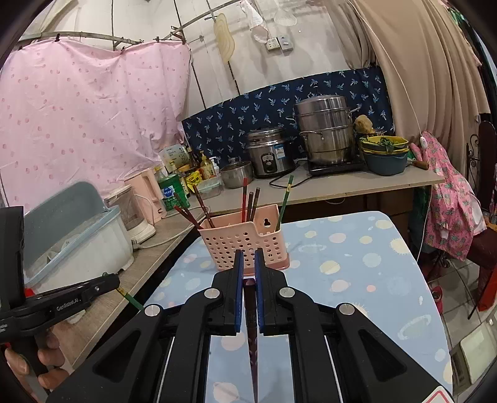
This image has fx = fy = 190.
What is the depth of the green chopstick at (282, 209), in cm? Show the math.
True span ≈ 13.0 cm
Opposite edges: (277, 231), (292, 174)
Span in pixels = √((292 − 277)² + (231 − 174)²) = 59 px
Distance from the camera = focal length × true span / span in pixels = 190 × 13.0 / 59 = 41.9 cm
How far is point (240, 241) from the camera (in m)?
0.421
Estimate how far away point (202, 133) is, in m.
1.290
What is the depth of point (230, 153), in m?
1.341
